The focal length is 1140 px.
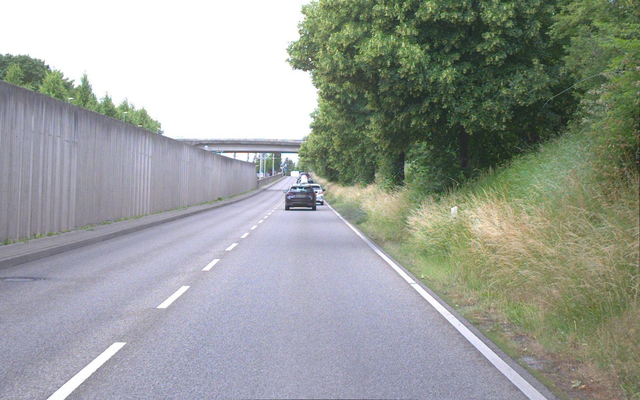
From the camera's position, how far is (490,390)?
8.50m

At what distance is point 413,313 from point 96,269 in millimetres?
7926

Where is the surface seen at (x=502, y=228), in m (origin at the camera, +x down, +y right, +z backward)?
(0.47, 2.66, -16.46)

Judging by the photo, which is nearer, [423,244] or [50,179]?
[423,244]

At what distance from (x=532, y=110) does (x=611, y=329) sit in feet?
54.6

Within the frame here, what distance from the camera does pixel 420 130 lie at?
3083cm

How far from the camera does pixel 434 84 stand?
2645cm

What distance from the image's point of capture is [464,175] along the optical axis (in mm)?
28661

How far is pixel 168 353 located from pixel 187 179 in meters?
45.5

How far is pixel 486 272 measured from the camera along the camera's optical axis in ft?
55.2

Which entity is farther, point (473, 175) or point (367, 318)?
point (473, 175)

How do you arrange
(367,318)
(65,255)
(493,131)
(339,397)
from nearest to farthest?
(339,397)
(367,318)
(65,255)
(493,131)

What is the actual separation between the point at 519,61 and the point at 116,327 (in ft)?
55.4

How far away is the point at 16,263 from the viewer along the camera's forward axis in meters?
19.9

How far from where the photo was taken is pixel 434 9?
87.0 feet

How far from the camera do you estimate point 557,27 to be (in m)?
27.9

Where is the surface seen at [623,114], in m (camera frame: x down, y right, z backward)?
(-1.13, 4.26, -15.93)

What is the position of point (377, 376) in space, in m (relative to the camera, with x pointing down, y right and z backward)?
(1.42, 0.48, -9.08)

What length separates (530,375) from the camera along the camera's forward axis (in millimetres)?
9168

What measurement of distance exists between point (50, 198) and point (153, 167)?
16.9 metres

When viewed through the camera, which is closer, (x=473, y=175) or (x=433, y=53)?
(x=433, y=53)

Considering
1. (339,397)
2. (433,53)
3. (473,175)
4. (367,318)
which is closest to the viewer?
(339,397)

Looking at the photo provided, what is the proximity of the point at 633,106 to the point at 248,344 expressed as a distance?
7918mm
